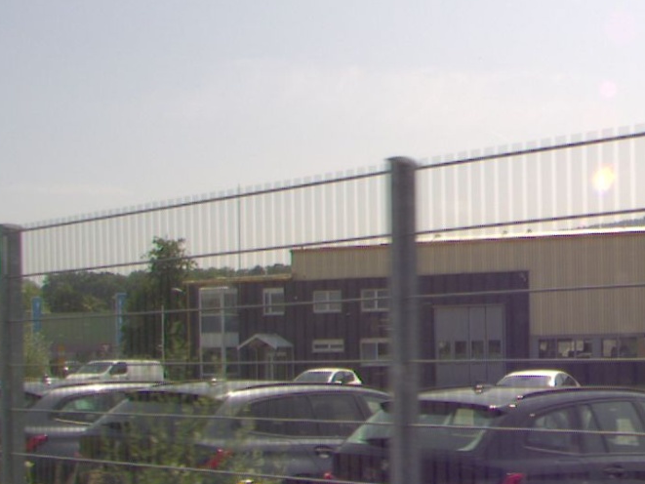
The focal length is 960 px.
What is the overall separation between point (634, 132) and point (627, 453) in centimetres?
87

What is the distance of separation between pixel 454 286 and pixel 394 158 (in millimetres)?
445

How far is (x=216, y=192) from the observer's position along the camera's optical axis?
384 cm

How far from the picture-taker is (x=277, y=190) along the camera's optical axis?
11.8ft

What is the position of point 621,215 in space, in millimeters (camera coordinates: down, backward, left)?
(-80, -2551, -812)

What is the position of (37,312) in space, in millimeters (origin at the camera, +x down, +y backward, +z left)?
(329, -4767, 1251)

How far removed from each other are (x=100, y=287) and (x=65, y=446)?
0.77m

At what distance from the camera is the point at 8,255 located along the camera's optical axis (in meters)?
4.96

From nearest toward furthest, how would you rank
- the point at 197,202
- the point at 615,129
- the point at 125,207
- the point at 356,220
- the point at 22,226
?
the point at 615,129, the point at 356,220, the point at 197,202, the point at 125,207, the point at 22,226

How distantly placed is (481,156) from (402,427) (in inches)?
34.3

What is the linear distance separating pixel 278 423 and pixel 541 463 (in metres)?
1.17

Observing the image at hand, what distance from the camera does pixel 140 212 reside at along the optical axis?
4231 millimetres

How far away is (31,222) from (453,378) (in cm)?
261

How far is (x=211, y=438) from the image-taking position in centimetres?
376

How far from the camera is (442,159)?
3.10 metres

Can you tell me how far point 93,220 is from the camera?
4.41 m

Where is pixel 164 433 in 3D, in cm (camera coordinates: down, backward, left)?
(82, -443, 67)

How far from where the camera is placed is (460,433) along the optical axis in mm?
2911

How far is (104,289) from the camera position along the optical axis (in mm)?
4242

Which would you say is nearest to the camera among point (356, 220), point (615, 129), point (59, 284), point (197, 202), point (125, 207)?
point (615, 129)

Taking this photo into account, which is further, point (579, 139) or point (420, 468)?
point (420, 468)

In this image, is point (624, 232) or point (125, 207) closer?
point (125, 207)

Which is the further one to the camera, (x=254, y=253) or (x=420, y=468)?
(x=254, y=253)
